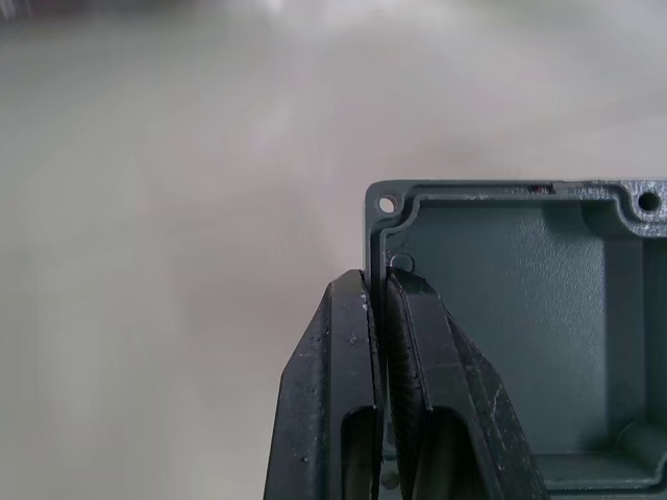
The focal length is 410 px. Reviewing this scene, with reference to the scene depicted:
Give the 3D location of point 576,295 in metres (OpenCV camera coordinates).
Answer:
(0.062, 0.012, 0.104)

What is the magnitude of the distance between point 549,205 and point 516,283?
21 millimetres

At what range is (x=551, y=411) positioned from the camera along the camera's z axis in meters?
0.10

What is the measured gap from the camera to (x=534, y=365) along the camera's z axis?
103 mm

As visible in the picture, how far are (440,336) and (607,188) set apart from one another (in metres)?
0.06

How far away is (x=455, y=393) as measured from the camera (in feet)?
0.20

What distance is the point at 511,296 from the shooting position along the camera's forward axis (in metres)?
0.10

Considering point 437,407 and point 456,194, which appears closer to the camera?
point 437,407

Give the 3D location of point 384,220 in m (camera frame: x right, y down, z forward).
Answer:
(0.011, -0.007, 0.093)

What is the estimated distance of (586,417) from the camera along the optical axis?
0.334 ft

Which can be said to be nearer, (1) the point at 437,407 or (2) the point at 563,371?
(1) the point at 437,407

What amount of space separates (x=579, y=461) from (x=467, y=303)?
47 millimetres

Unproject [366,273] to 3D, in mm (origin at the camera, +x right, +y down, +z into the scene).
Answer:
(7, 5, 93)

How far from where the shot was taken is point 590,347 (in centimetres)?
10.3

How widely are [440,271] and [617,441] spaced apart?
6.1 centimetres

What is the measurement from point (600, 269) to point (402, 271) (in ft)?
0.18

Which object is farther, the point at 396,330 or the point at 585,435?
the point at 585,435

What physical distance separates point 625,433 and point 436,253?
2.57 inches

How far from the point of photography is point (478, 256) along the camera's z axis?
0.339 feet

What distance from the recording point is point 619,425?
101 mm

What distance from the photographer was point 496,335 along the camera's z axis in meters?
0.10
